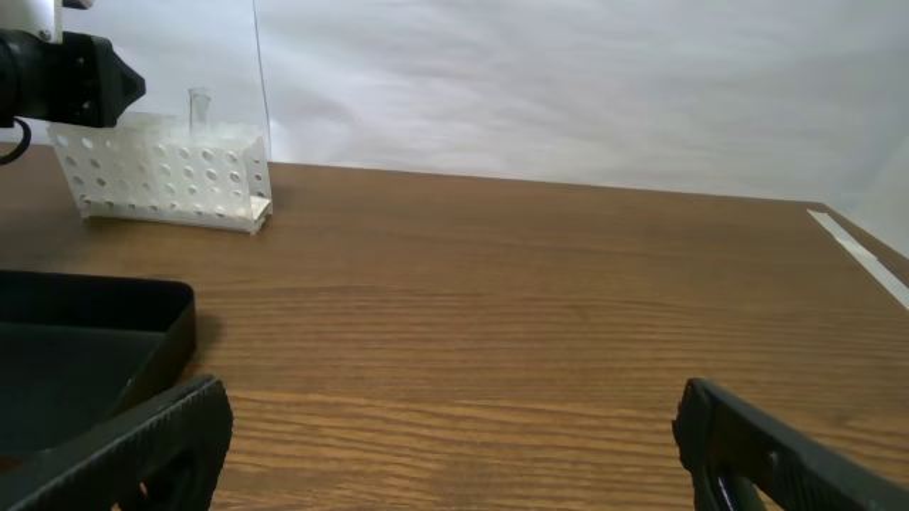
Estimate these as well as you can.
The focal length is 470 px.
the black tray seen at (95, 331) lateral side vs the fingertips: Left.
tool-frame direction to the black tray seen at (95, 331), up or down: Down.
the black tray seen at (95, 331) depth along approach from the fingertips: 192mm.
